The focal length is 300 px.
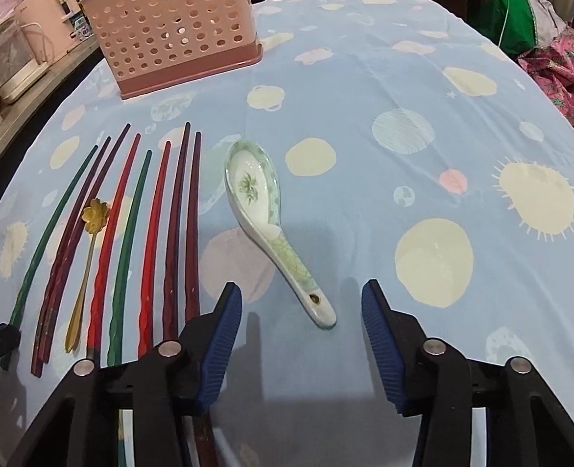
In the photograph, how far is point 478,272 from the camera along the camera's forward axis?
0.440 feet

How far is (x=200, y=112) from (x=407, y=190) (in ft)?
0.636

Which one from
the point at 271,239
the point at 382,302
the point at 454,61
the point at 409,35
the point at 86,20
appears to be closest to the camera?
the point at 382,302

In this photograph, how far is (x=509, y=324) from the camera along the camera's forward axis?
11.6 cm

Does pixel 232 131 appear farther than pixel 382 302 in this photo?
Yes

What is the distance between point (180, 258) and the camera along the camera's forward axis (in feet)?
0.568

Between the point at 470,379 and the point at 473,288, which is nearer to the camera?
the point at 470,379

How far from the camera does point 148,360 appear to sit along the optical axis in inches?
2.85

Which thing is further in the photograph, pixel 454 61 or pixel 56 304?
pixel 454 61

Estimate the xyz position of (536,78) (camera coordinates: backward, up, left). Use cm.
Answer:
(-58.4, 45.3, -74.4)

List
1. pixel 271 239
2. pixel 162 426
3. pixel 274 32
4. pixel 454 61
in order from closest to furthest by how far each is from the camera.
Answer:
pixel 162 426 < pixel 271 239 < pixel 454 61 < pixel 274 32

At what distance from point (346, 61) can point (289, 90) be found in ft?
0.245

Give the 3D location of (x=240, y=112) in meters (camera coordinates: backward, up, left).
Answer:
(-0.242, 0.102, 0.040)

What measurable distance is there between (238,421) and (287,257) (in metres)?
0.086

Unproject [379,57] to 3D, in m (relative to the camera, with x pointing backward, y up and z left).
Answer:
(-0.259, 0.177, -0.092)

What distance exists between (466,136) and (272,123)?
14.8 cm

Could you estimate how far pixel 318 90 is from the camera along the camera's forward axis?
239 mm

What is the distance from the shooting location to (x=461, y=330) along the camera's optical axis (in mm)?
122

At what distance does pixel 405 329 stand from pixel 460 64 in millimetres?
288

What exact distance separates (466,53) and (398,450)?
0.364 meters

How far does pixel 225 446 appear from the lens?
0.112m

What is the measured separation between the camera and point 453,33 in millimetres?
285

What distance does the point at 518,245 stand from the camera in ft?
0.443
